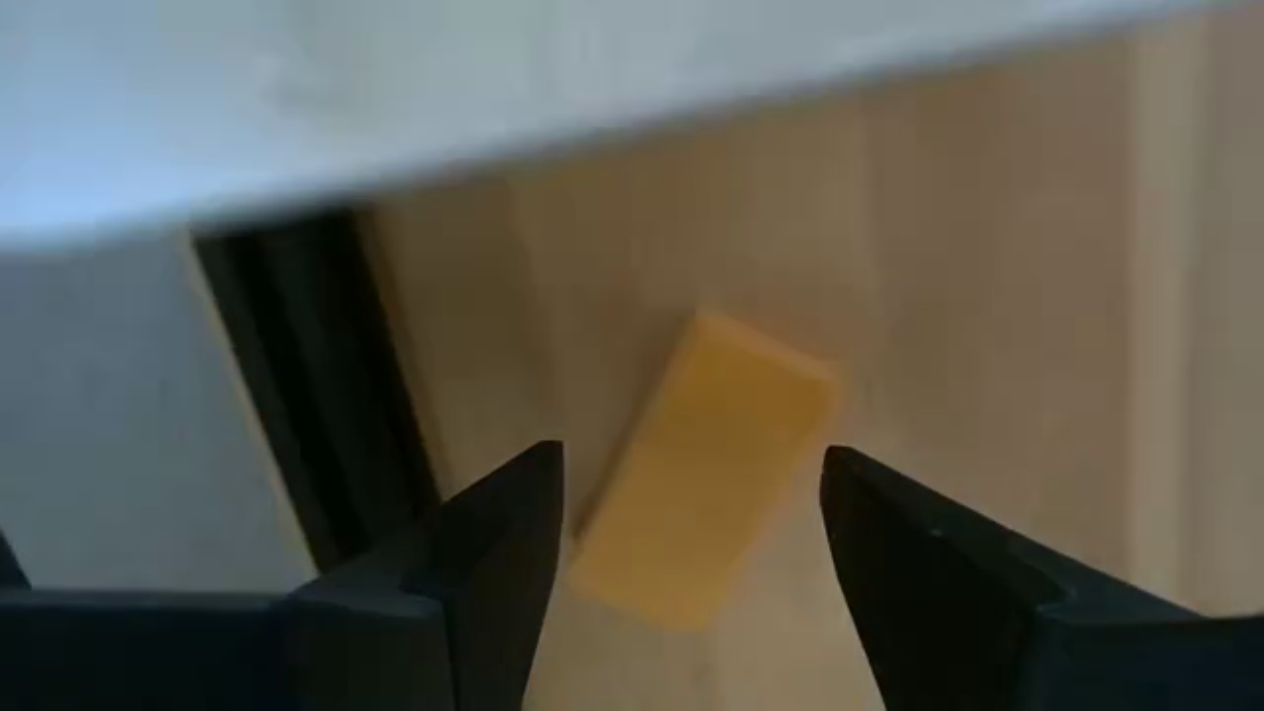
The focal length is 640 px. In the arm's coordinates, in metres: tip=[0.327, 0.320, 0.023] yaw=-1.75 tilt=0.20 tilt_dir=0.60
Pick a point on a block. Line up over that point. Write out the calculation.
Block: at (735, 417)
Spot straight below the gripper: (703, 435)
Error right in the picture ≈ 0.006 m
Error up in the picture ≈ 0.004 m
Picture right, in the arm's axes = (cos(yaw), sin(yaw)) = (cos(-1.75), sin(-1.75)) = (-0.178, -0.984)
Picture up, in the arm's axes = (-sin(yaw), cos(yaw)) = (0.984, -0.178)
Move = error right × picture right + error up × picture up = 0.006 × (-0.178, -0.984) + 0.004 × (0.984, -0.178) = (0.003, -0.007) m
New position = tip + move = (0.327, 0.320) + (0.003, -0.007) = (0.330, 0.313) m
Distance to move = √(0.003² + (-0.007)²) = 0.008 m
Already lined up (within 0.02 m)? 0.008 < 0.02, so yes
